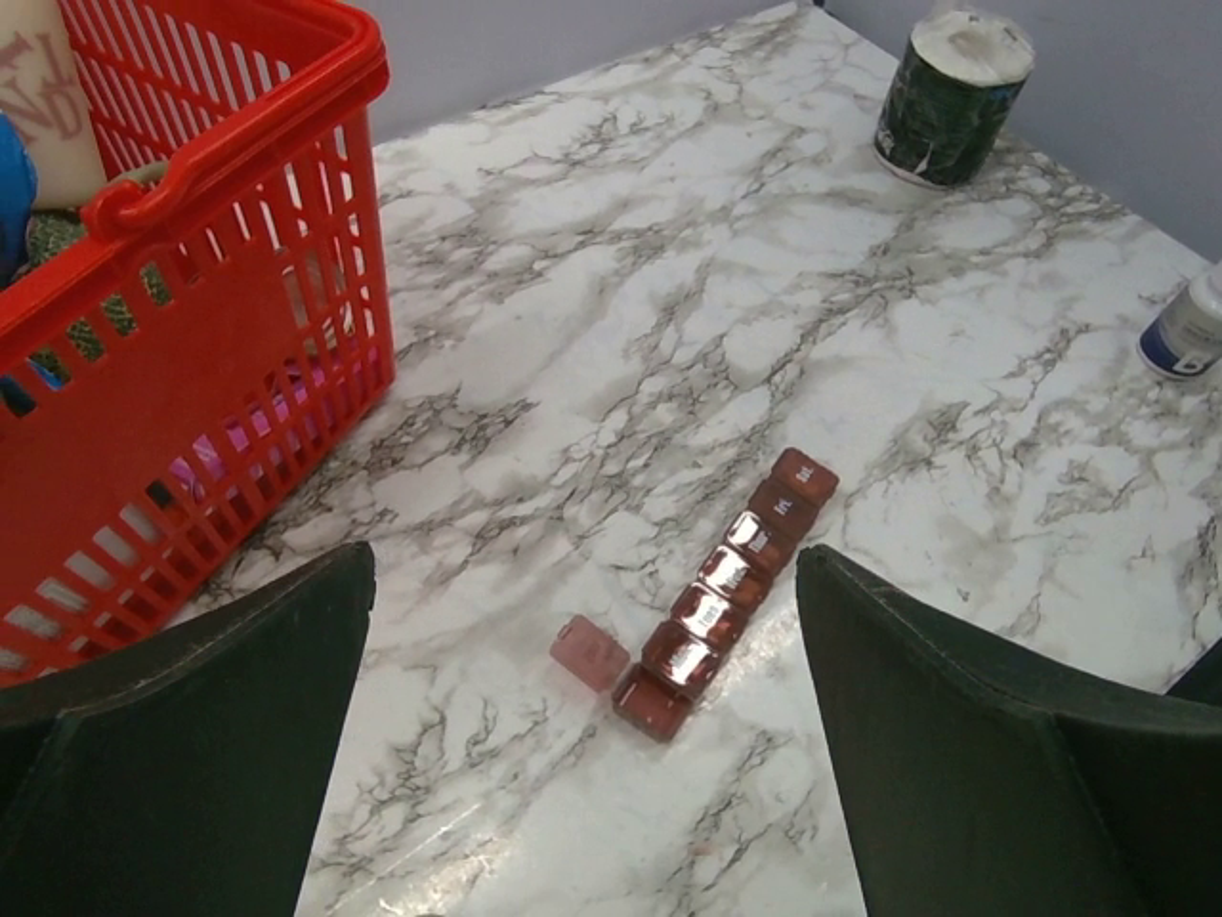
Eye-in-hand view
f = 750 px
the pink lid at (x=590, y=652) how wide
roughly 4.0 centimetres
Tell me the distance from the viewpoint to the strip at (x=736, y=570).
roughly 43.2 centimetres
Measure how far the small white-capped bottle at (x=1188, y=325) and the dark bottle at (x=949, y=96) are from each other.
roughly 25.2 centimetres
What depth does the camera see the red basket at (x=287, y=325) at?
roughly 37.9 centimetres
